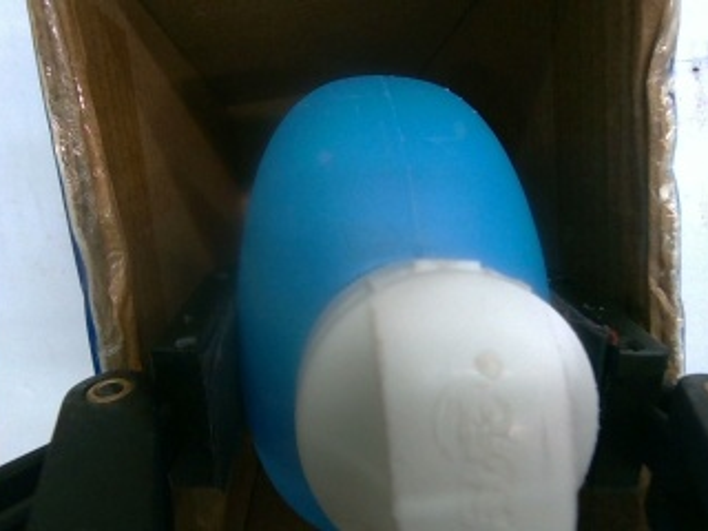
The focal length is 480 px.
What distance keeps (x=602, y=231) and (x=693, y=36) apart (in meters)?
0.23

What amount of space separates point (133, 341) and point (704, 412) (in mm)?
79

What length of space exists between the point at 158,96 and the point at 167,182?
0.88 inches

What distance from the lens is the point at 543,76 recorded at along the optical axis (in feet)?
0.36

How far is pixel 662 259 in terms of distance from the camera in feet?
0.27

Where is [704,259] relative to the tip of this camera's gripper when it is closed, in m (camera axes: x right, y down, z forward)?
(0.181, -0.011, 0.146)

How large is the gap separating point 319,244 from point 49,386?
0.794ft

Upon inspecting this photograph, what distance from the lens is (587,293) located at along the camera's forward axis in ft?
0.27

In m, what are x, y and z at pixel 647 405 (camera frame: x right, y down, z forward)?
(0.043, 0.021, 0.072)

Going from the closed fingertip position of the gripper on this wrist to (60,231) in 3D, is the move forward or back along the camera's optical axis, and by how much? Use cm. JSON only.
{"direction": "forward", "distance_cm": 12.4}

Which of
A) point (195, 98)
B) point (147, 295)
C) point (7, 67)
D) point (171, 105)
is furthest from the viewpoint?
point (7, 67)

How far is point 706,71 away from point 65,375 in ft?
1.21

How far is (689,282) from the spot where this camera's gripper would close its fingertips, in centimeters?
22.7

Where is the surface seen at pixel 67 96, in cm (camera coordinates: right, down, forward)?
(-4.6, -2.7, 7.5)

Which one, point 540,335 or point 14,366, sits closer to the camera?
point 540,335

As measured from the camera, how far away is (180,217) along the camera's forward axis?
0.10 m

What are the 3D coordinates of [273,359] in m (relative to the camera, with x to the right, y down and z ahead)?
(-0.013, 0.015, 0.074)

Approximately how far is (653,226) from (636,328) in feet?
0.07

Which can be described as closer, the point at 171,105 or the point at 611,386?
the point at 611,386

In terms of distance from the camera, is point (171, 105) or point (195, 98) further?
point (195, 98)

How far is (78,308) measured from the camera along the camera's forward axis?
9.55 inches

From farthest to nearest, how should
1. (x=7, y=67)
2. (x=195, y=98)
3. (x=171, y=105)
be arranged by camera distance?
(x=7, y=67)
(x=195, y=98)
(x=171, y=105)

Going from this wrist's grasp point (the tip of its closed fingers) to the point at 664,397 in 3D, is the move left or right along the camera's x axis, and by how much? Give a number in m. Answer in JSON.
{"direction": "right", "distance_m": 0.040}

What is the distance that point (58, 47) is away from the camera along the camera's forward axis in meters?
0.07

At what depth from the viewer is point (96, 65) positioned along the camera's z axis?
8.2cm

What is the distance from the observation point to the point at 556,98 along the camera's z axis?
0.342 ft

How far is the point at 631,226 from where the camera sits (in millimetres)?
87
